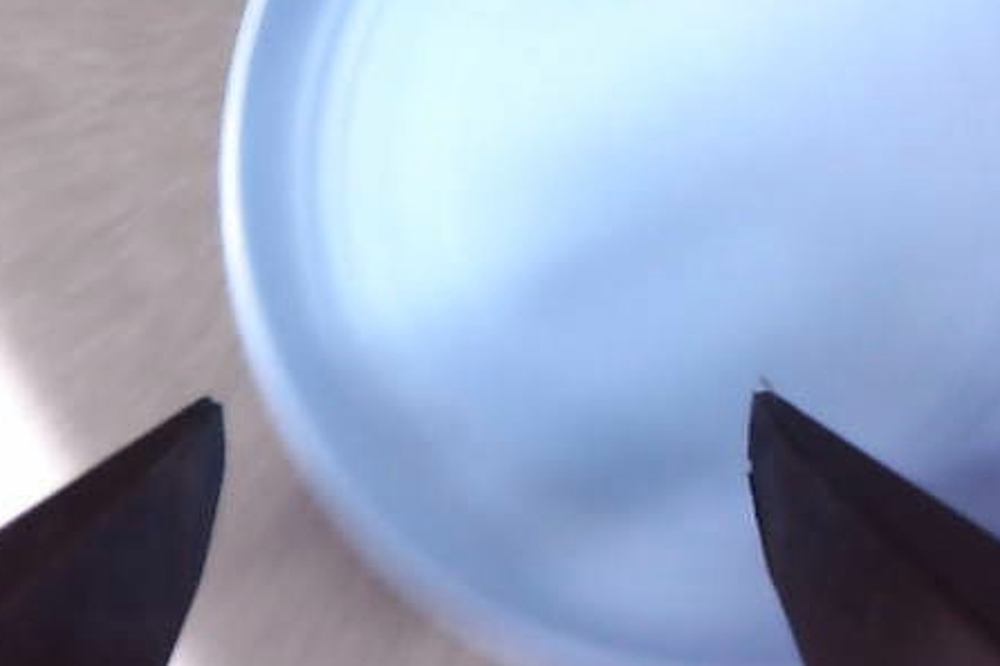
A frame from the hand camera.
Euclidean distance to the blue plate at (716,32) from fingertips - 113 mm
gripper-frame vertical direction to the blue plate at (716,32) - up
